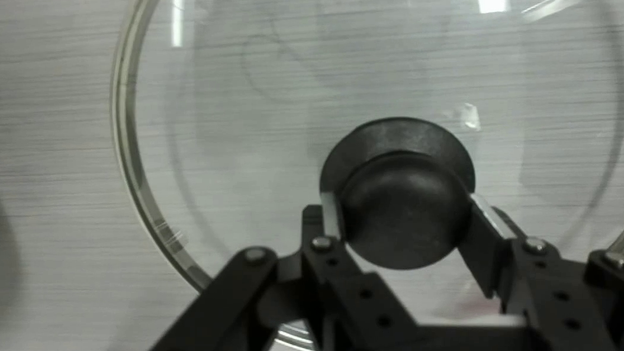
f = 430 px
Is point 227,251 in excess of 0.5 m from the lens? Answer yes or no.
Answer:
No
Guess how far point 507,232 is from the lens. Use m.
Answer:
0.136
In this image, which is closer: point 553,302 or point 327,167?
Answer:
point 553,302
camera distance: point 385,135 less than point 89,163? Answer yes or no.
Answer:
Yes
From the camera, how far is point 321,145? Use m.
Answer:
0.231
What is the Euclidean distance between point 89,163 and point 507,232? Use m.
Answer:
0.223
